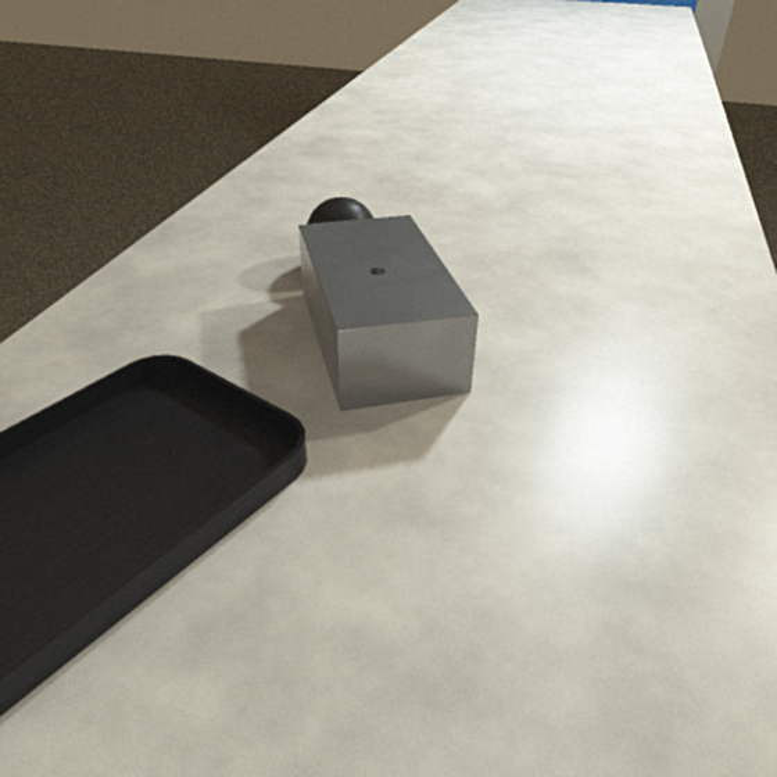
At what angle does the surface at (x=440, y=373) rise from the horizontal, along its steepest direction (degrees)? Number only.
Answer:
90
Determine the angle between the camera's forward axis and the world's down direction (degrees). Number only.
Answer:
53
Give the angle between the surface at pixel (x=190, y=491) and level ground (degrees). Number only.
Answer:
0
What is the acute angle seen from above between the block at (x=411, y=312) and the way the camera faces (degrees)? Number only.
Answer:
15
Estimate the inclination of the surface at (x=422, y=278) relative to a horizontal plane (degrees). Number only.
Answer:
0
